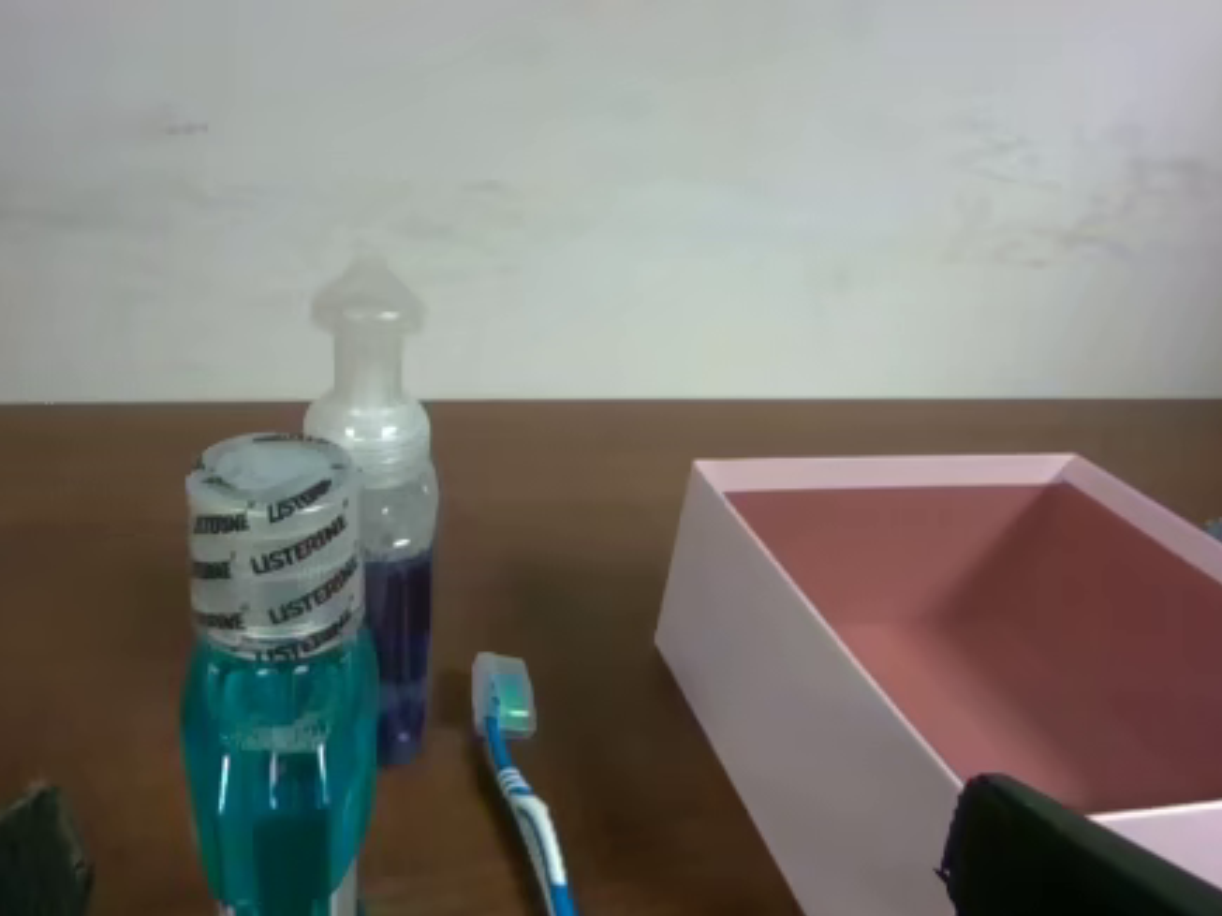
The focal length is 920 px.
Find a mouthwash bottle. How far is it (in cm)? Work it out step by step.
Pixel: (279, 760)
Edges: (181, 722), (375, 722)
Apparent size = 375 - 181 = 194 px
Real size ~ 3.6 cm
Distance from the camera = focal length * real size / apparent size = 920 * 3.6 / 194 = 17.1 cm
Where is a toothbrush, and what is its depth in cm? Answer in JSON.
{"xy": [537, 827], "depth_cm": 30.6}
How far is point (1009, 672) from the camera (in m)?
0.423
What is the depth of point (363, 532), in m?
0.289
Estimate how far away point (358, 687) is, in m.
0.177
